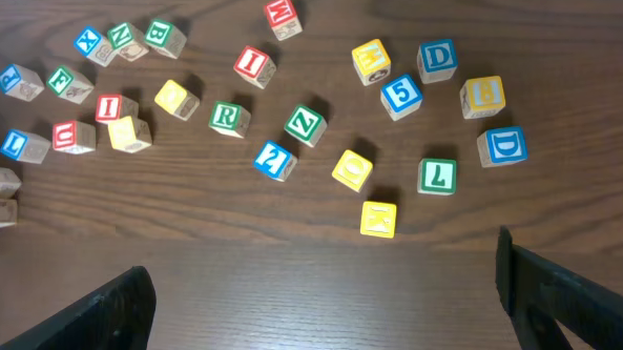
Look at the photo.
to reach the yellow block at (378, 212) do the jaws go right? Write 1 for yes and 0 for no.
1

How far in the gripper's pointing direction does the yellow block at (378, 212) lie beyond the fingertips, in meters?
About 0.192 m.

